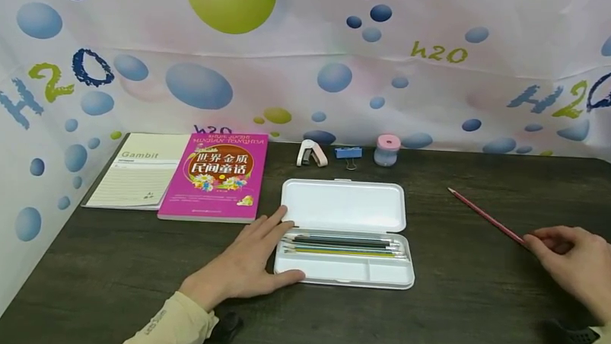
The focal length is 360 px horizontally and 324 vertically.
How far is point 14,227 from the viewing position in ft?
1.80

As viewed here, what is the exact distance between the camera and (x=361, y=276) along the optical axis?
1.786 feet

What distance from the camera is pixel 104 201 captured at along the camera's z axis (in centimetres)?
62.6

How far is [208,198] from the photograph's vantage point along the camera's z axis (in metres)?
0.63

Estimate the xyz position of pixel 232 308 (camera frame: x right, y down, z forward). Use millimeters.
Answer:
(-102, 209, 521)

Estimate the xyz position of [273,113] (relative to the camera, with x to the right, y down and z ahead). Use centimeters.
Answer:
(-6.2, -12.4, 67.3)

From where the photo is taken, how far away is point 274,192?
0.66m

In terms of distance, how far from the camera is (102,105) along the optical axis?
674 millimetres

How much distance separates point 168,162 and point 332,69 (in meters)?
0.37

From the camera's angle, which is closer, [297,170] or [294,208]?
[294,208]

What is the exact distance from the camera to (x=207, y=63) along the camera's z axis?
572 mm

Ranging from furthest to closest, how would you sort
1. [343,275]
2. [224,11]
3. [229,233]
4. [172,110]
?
[172,110] > [229,233] > [343,275] > [224,11]

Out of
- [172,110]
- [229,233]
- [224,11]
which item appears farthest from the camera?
[172,110]

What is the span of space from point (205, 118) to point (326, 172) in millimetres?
272

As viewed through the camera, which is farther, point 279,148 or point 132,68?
point 279,148

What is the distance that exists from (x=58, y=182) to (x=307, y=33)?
53.9 cm

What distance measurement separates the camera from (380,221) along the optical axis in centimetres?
59.8

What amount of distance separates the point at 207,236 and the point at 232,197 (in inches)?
3.29

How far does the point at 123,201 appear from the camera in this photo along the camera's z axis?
625 mm

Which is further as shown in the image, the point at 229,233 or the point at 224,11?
the point at 229,233

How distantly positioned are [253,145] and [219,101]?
12.4 cm

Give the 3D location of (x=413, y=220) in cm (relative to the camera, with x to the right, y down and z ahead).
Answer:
(17.9, 8.9, 62.1)

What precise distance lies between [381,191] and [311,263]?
17.4 centimetres
